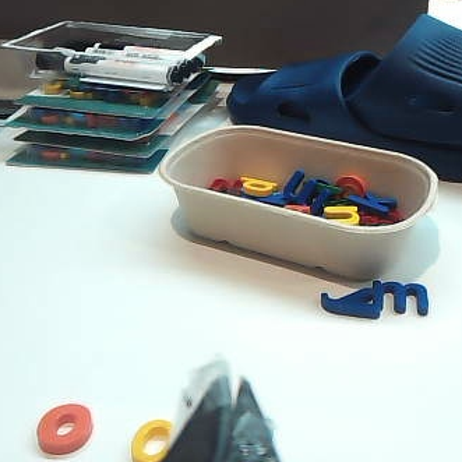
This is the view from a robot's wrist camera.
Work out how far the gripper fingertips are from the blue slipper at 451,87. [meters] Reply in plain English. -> roughly 0.44 meters
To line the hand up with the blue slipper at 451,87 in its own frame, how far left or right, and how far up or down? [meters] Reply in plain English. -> Shift 0.13 meters right and 0.14 meters down.
